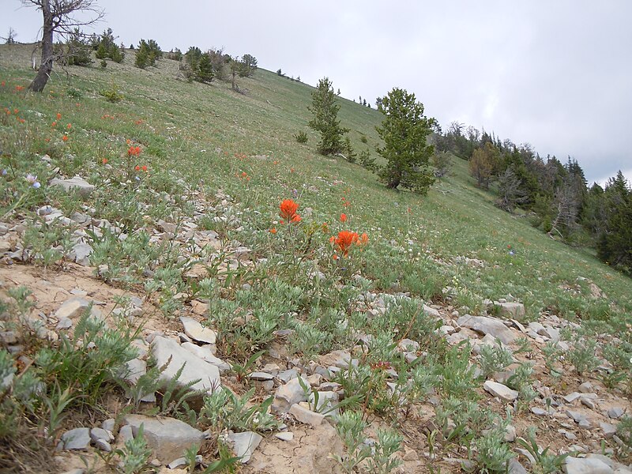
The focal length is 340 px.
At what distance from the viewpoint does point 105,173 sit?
6.30m

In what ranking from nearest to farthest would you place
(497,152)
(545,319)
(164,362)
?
(164,362) → (545,319) → (497,152)

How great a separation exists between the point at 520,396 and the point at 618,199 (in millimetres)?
63611

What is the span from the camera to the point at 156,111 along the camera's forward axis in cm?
2062

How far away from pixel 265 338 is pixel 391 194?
718 inches

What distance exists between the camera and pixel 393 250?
7.27 meters

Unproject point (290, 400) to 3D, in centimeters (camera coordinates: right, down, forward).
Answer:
(-18, 117, 246)

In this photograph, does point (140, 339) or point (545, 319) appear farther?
point (545, 319)

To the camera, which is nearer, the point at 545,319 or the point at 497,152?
the point at 545,319

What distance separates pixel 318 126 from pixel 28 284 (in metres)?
29.5

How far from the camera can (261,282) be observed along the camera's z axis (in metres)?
3.89

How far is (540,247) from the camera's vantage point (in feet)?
72.8

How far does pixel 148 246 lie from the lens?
3.97 m

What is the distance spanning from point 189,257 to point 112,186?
298 cm

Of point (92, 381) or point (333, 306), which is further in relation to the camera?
point (333, 306)

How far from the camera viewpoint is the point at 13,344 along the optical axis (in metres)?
1.92

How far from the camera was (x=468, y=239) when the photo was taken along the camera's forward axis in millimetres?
13789

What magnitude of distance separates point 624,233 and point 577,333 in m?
46.1

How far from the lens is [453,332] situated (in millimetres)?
4477

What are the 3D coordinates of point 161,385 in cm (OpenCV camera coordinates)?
(-94, 91, 211)

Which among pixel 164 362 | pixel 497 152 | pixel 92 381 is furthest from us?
pixel 497 152

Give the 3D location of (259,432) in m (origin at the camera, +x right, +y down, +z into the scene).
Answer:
(-0.36, 1.24, 2.18)

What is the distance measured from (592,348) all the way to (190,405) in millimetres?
4716
